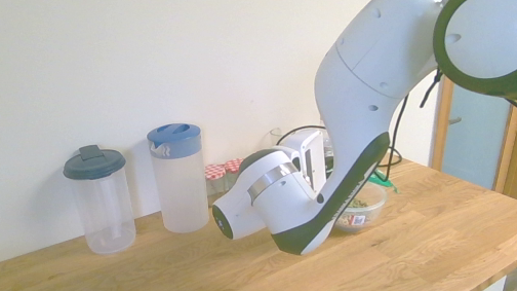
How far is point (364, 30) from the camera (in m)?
0.442
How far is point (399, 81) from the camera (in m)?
0.451
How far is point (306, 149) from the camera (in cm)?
77.2
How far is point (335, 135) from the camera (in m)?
0.514
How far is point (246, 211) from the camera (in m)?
0.679
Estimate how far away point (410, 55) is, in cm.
42.7
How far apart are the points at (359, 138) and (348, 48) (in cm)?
10.9
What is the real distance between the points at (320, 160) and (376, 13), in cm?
40.5
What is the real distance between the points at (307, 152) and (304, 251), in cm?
22.5
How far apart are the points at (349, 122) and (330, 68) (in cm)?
6.9
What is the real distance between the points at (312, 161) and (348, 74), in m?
0.342
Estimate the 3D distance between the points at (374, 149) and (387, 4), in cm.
16.9
